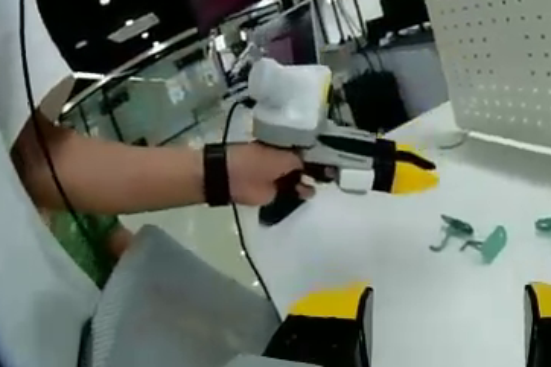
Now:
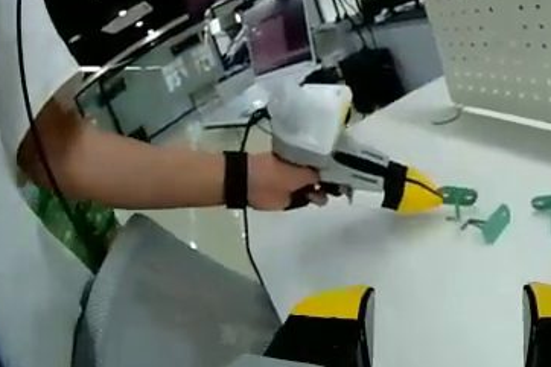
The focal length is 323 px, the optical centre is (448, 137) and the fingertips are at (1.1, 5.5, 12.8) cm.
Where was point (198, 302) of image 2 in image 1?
[202, 310]
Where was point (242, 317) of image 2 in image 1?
[247, 327]
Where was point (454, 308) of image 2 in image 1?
[454, 323]
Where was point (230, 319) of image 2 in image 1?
[235, 327]
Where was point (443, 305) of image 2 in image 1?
[444, 320]
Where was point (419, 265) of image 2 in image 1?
[420, 282]
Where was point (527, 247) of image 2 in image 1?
[529, 266]
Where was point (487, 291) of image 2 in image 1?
[487, 309]
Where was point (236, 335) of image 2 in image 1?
[240, 342]
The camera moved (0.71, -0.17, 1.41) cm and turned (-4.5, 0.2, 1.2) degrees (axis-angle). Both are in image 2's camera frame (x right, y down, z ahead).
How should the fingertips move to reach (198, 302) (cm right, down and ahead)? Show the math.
In image 1: (202, 310)
Lens distortion: too large to triangulate
Estimated depth ≈ 19.8 cm
Right of the camera ≈ -22.9 cm
Down from the camera ≈ 15.1 cm
From the fingertips = (right, down, depth) - fingertips = (-22.9, 15.1, 19.8) - (1.1, 5.5, 12.8) = (-24.0, 9.6, 7.0) cm
Would closing now pinch that exact spot? no
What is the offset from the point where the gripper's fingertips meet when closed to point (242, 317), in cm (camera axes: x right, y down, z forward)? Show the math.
In image 1: (247, 327)
Lens distortion: too large to triangulate
Estimated depth ≈ 23.1 cm
Right of the camera ≈ -20.2 cm
Down from the camera ≈ 17.7 cm
From the fingertips = (right, down, depth) - fingertips = (-20.2, 17.7, 23.1) - (1.1, 5.5, 12.8) = (-21.3, 12.2, 10.3) cm
Would closing now pinch that exact spot? no
